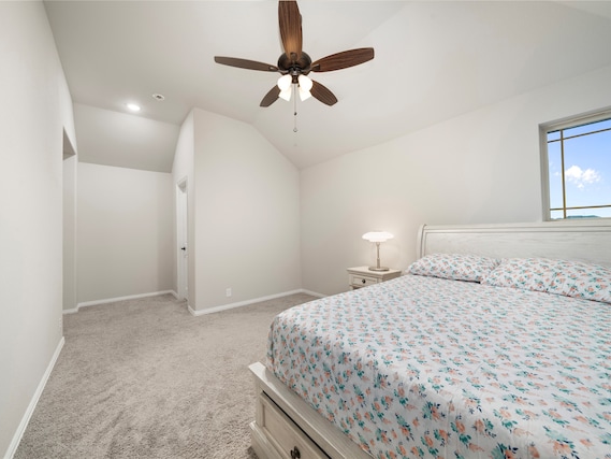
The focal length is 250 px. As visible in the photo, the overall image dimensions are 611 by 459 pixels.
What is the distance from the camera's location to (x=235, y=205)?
3.82 meters

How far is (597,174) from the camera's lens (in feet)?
6.98

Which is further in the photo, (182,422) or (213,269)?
(213,269)

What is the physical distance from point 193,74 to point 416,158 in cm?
279

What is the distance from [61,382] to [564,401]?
299 centimetres

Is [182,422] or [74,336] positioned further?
[74,336]

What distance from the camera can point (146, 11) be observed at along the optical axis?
2.05m

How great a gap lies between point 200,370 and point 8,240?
156 cm

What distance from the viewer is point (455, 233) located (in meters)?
2.58

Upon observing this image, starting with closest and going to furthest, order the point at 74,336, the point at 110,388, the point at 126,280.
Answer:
the point at 110,388 → the point at 74,336 → the point at 126,280

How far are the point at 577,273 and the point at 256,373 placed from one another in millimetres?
2166

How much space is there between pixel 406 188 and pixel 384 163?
1.57ft

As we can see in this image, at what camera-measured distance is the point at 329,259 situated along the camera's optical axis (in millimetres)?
4132

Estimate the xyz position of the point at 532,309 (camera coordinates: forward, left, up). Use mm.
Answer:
(1402, -1271, -446)

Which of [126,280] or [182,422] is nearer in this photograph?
[182,422]

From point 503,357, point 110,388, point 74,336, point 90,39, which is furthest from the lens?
point 74,336

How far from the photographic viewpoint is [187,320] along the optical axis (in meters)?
3.21

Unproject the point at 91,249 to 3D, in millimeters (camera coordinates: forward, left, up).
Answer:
(4019, 3553, -337)

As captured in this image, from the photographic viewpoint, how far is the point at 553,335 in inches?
42.2

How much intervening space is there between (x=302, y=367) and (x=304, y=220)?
353 centimetres

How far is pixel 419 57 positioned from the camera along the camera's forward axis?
2.29 metres

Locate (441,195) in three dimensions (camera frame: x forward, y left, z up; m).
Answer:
(2.81, -1.54, 0.39)

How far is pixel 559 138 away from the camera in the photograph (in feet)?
7.42
